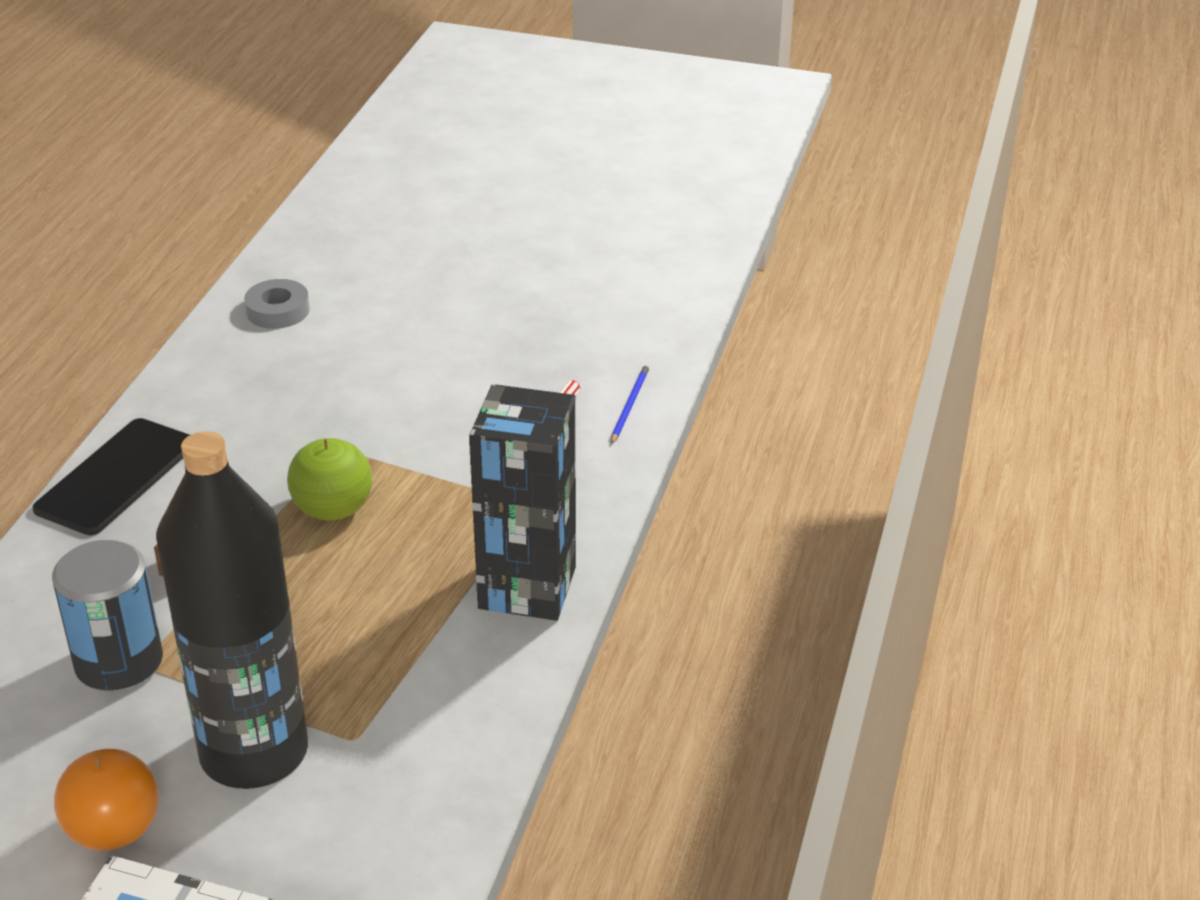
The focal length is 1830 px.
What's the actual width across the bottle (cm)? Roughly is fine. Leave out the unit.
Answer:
9
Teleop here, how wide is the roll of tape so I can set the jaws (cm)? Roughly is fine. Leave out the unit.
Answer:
7
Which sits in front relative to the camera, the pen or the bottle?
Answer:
bottle
